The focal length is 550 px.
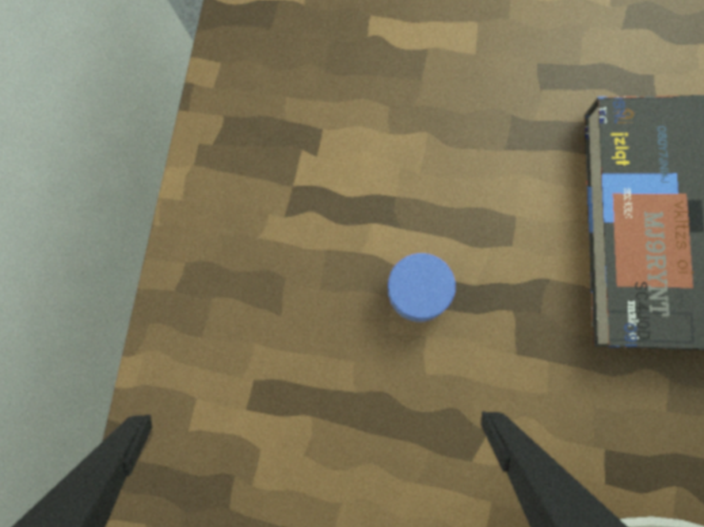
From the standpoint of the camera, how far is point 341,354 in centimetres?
28.5

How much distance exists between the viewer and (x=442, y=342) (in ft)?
0.926

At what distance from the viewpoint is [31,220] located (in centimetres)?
55.9

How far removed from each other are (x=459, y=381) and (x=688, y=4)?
233 millimetres

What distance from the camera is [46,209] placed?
1.902 ft

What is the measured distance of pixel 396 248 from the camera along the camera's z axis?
292mm

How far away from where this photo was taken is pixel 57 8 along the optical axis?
0.551 meters

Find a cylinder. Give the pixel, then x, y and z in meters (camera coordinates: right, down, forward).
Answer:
[421, 287], at (0.033, 0.012, 0.266)

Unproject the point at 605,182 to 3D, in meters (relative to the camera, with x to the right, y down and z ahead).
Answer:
(0.120, -0.038, 0.270)

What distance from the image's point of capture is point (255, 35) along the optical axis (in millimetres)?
320

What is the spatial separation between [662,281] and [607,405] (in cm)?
6.4

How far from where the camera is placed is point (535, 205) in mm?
291

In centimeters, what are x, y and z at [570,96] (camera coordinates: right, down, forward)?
(11.5, -8.8, 30.0)
